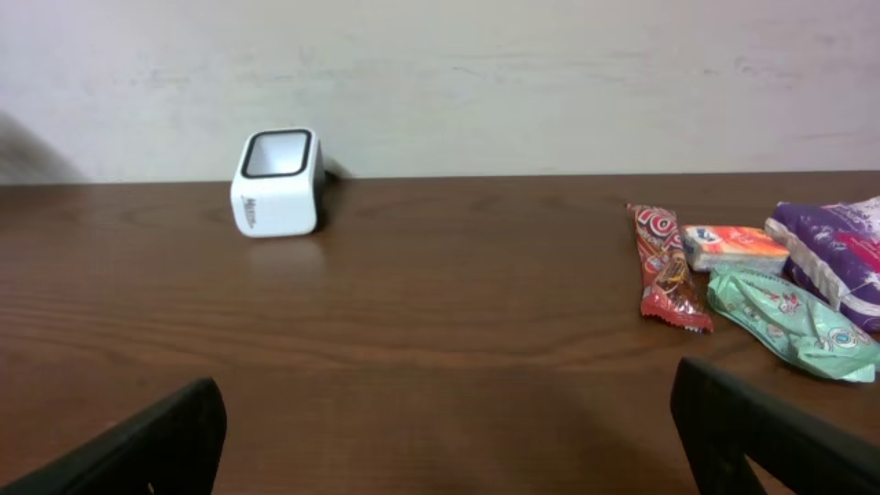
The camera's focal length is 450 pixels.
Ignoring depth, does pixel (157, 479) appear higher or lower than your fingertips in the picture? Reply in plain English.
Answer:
In the picture, pixel (157, 479) appears lower than the fingertips.
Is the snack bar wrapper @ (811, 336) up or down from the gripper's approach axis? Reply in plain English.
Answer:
Move down.
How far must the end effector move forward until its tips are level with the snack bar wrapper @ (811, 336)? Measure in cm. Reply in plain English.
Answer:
Estimated 16.9 cm.
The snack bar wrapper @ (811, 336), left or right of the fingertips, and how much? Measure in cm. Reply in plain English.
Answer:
Probably 24.6 cm to the right.
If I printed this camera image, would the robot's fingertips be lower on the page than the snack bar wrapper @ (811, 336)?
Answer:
Yes.
